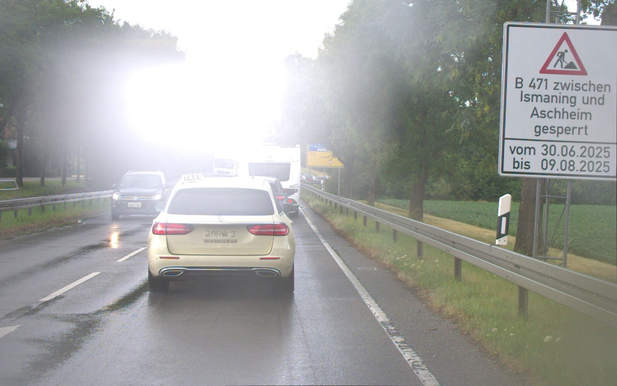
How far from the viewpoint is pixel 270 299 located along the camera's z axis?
524 inches

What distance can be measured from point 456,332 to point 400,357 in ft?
5.06

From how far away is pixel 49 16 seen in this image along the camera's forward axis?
6065 cm

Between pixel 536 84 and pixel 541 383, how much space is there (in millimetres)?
10617

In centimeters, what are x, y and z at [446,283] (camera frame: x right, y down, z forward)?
(183, 123, 1439)

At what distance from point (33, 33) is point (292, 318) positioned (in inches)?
1997

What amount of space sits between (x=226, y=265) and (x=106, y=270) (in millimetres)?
4996

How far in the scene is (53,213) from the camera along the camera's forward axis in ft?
113

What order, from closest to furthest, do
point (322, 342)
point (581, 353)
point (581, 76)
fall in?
1. point (581, 353)
2. point (322, 342)
3. point (581, 76)

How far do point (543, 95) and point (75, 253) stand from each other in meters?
8.92

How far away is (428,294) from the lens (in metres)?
13.6

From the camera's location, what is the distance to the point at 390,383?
803 cm

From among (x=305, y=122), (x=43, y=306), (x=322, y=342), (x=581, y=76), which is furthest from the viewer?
(x=305, y=122)

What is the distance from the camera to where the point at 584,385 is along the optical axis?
7557 mm

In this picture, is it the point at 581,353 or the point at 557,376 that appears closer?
the point at 557,376

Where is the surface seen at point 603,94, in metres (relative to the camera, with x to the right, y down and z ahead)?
(4.80, -1.52, 17.84)

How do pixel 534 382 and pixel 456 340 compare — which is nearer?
pixel 534 382

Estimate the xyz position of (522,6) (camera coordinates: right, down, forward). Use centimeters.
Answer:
(431, -361, 2198)

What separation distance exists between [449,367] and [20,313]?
5.31 metres

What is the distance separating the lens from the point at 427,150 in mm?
41085

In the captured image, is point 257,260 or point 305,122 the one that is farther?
point 305,122

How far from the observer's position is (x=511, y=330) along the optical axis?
10.1 metres

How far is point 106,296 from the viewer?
44.4 feet
